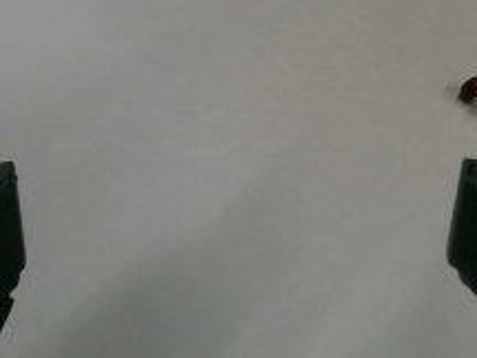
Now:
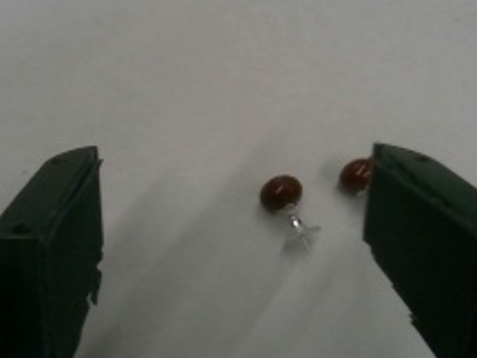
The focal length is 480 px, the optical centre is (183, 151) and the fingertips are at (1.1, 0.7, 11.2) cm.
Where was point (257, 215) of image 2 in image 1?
[459, 100]
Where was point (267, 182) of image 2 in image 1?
[468, 80]
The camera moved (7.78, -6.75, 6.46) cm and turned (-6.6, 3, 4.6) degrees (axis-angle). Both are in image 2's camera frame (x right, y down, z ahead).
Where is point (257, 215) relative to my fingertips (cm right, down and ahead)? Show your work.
Match in image 1: (459, 100)
Lens distortion: small
Corrected for the turn = (459, 100) rotated by (6.6, -3, -4.6) degrees = (425, 24)
Parallax in y = 24 − 215 = -191 px
Pixels from centre = 24 − 151 = -127 px
Depth = (focal length × move down − pixels from centre × move ahead) / parallax = (480 × (-6.75) − (-127) × 6.46) / (-191) = (-3240 − (-820.42)) / (-191) = -2419.58 / (-191) = 12.7 cm
Right of the camera = (x − centre x) × depth / focal length = (257 − 183) × 12.7 / 480 = 2.0 cm
Down from the camera = (y − centre y) × depth / focal length = (215 − 151) × 12.7 / 480 = 1.7 cm
From the fingertips = (right, down, depth) − fingertips = (2.0, 1.7, 12.7) − (1.1, 0.7, 11.2) = (0.9, 1.0, 1.5) cm
Would closing now pinch that exact spot? maybe
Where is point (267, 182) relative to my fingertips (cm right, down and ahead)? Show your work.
Match in image 1: (468, 80)
Lens distortion: small
Corrected for the turn = (468, 80) rotated by (6.6, -3, -4.6) degrees = (433, 3)
Parallax in y = 3 − 182 = -179 px
Pixels from centre = 3 − 151 = -148 px
Depth = (focal length × move down − pixels from centre × move ahead) / parallax = (480 × (-6.75) − (-148) × 6.46) / (-179) = (-3240 − (-956.08)) / (-179) = -2283.92 / (-179) = 12.8 cm
Right of the camera = (x − centre x) × depth / focal length = (267 − 183) × 12.8 / 480 = 2.2 cm
Down from the camera = (y − centre y) × depth / focal length = (182 − 151) × 12.8 / 480 = 0.8 cm
From the fingertips = (right, down, depth) − fingertips = (2.2, 0.8, 12.8) − (1.1, 0.7, 11.2) = (1.1, 0.1, 1.6) cm
Would closing now pinch that exact spot? maybe
